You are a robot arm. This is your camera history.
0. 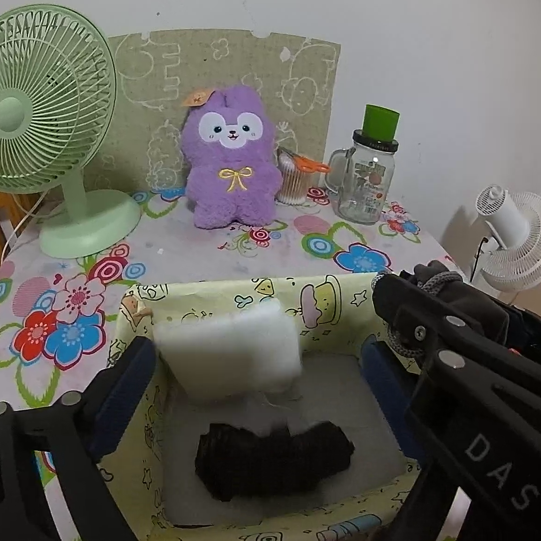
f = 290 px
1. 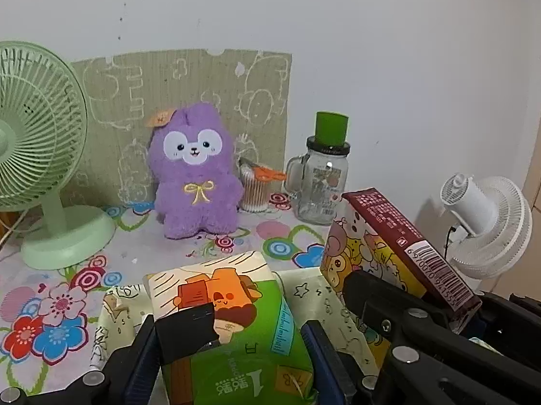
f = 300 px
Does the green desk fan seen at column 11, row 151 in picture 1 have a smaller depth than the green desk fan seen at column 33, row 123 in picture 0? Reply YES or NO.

NO.

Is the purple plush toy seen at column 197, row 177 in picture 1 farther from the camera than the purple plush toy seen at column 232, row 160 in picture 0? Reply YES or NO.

YES.

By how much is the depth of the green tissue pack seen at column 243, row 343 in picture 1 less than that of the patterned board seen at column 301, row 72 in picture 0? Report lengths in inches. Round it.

12 inches.

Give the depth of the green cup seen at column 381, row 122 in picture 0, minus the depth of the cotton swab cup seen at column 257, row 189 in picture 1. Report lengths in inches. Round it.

-6 inches.

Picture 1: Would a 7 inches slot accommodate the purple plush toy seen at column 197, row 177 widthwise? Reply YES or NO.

YES.

